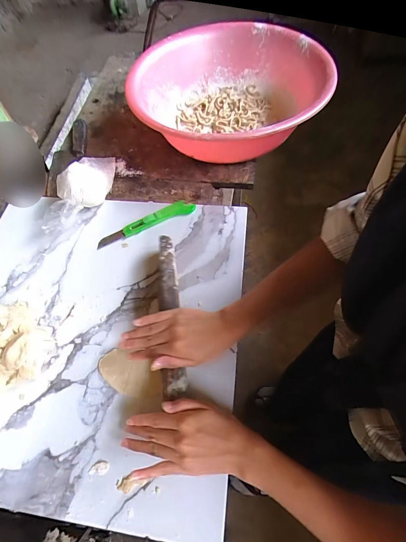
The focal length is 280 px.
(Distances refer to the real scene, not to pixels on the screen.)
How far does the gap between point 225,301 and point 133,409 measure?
0.676 feet

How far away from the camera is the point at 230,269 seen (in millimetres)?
479

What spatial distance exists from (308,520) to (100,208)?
0.563 metres

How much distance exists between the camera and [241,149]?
20.47 inches

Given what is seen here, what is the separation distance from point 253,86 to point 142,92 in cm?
30.9

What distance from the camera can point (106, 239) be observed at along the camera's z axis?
52.0 cm

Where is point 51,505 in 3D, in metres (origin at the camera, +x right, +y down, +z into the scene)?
(-0.187, 0.289, 0.345)

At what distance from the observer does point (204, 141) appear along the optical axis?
480 millimetres

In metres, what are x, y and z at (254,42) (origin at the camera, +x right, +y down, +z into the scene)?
(0.125, -0.558, 0.683)

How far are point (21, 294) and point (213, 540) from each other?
451 mm

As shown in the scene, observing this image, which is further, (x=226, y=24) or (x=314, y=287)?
(x=226, y=24)

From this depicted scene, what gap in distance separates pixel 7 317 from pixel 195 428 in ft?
1.092

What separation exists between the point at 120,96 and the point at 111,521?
2.958ft

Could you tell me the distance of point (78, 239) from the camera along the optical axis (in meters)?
0.532

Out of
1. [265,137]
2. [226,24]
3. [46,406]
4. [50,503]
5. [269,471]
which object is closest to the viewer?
[269,471]

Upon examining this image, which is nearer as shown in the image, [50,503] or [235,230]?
[50,503]

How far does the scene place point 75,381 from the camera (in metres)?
0.411

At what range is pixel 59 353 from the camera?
43.2 centimetres

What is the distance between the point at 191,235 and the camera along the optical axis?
517mm

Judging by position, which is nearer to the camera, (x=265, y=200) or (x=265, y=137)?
(x=265, y=137)

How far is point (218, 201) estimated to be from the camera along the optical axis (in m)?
0.588

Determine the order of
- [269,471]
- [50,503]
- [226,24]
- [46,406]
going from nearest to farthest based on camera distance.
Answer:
[269,471], [50,503], [46,406], [226,24]

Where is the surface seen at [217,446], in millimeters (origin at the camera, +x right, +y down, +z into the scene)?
(16, 198, 314)
